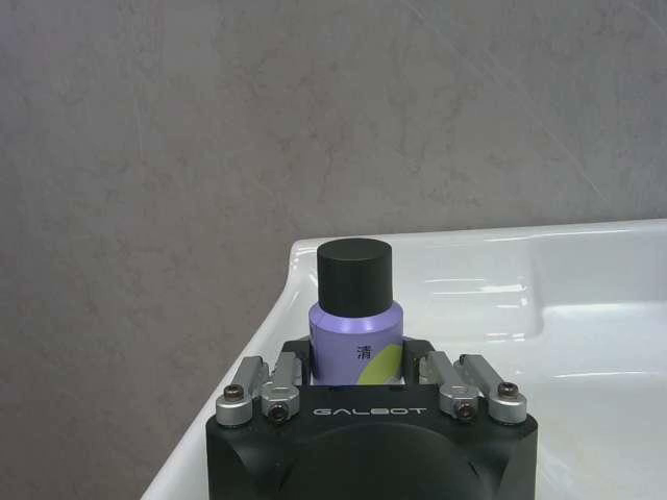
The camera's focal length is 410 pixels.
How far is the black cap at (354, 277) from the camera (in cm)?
18.5
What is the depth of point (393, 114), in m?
0.363
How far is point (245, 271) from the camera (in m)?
0.438
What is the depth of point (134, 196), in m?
0.431
